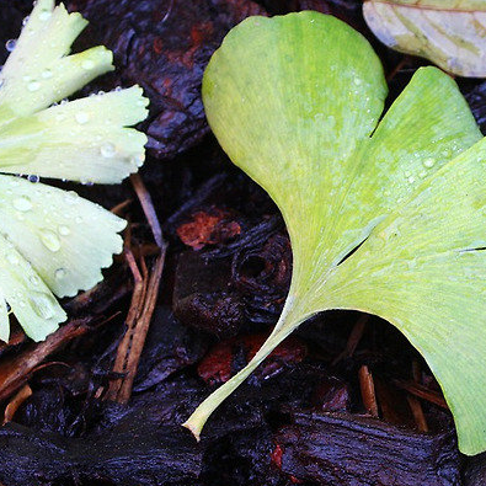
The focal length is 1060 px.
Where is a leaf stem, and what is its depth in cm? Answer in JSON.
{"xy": [238, 377], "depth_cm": 14.8}
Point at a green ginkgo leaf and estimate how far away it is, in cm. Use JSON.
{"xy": [415, 223], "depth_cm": 15.2}
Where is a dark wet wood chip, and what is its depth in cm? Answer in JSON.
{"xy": [163, 33], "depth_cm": 17.4}
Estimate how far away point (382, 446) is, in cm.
14.7
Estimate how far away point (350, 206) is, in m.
0.155
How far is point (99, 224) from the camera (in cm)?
15.8
